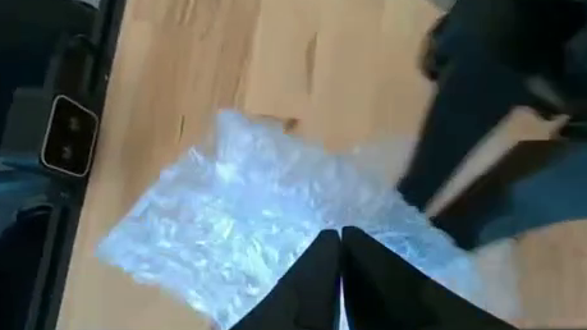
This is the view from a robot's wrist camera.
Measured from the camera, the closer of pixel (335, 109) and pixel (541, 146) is pixel (541, 146).
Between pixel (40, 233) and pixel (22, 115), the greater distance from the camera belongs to pixel (40, 233).
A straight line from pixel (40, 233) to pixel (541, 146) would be twenty-eight centimetres long.
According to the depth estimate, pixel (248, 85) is twenty-nine centimetres from the camera.
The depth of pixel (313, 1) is thirty centimetres.
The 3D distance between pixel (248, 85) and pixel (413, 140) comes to twelve centimetres.
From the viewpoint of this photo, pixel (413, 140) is twenty-eight centimetres away.
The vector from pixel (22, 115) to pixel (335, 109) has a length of eighteen centimetres.
